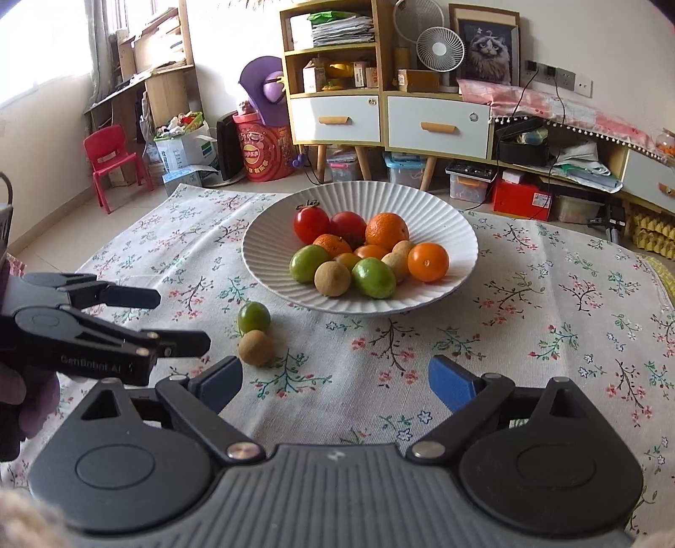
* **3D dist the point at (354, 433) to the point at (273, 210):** 23.2 centimetres
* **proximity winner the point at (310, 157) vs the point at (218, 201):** The point at (218, 201)
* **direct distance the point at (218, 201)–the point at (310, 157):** 96.4 centimetres
